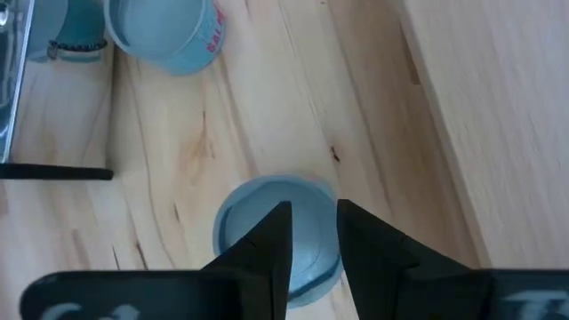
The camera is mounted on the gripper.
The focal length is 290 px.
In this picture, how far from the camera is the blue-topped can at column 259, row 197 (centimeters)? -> 14.4 centimeters
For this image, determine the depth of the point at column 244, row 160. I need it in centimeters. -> 19.8 centimeters
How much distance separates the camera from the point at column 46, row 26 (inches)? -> 6.1 inches
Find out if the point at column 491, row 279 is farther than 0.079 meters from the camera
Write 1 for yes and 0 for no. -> 0
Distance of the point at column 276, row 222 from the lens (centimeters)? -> 8.3 centimeters
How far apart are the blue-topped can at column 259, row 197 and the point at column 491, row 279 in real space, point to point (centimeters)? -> 11.6 centimeters
